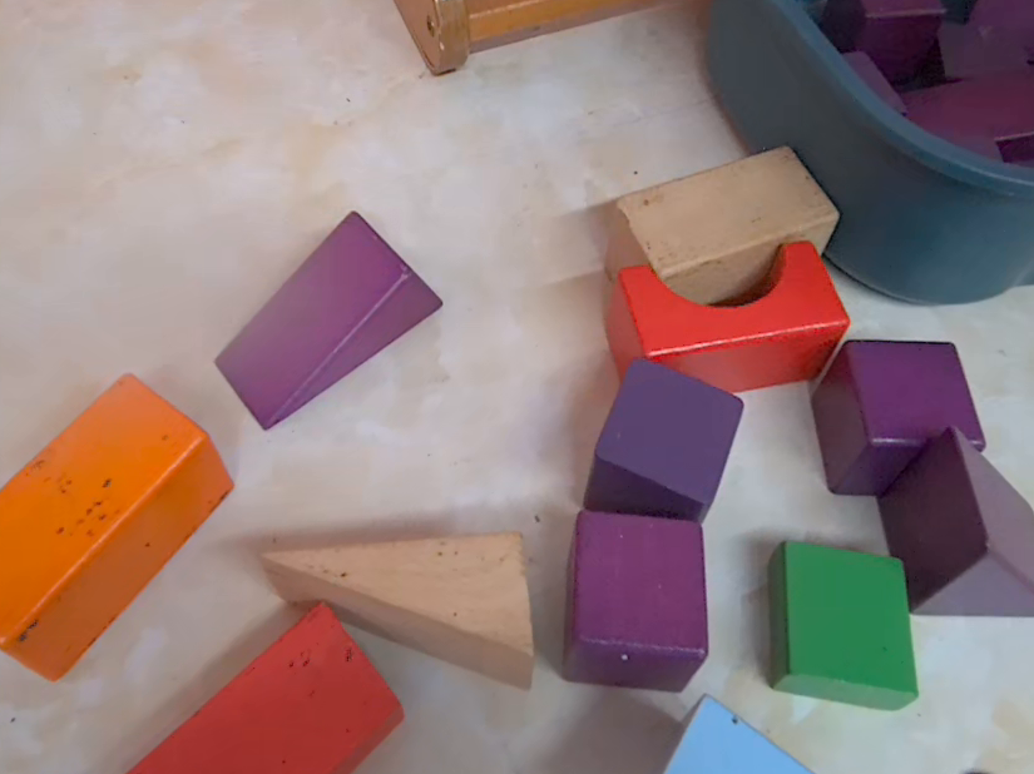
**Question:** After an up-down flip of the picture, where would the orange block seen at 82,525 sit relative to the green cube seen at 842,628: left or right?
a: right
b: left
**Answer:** b

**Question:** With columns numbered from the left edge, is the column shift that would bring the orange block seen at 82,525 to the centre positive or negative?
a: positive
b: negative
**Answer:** a

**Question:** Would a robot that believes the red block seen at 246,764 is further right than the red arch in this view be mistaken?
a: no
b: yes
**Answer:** b

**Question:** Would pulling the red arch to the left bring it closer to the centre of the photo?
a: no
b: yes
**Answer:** b

